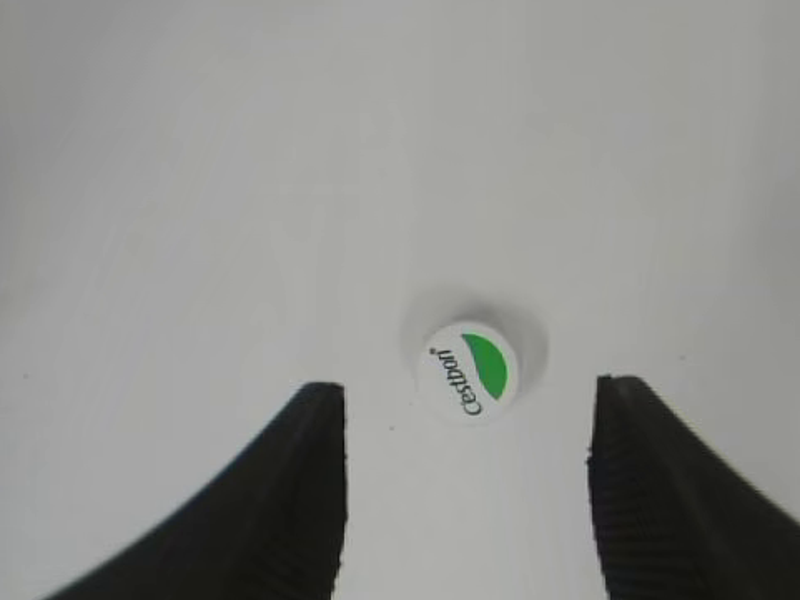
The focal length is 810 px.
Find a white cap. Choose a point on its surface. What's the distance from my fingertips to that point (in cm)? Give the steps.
Where the fingertips would meet: at (472, 440), depth ≈ 12.1 cm
White cap: at (466, 364), depth ≈ 22.2 cm
Ahead = object depth - fingertip depth = 22.2 - 12.1 = 10.1 cm
Right of the fingertips ≈ -0.3 cm
Down from the fingertips ≈ 0.1 cm
Distance = √(ahead² + right² + down²) = √(10.1² + (-0.3)² + 0.1²) = 10.1 cm
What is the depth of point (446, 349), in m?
0.22
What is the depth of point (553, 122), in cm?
23.7
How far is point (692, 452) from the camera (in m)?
0.10
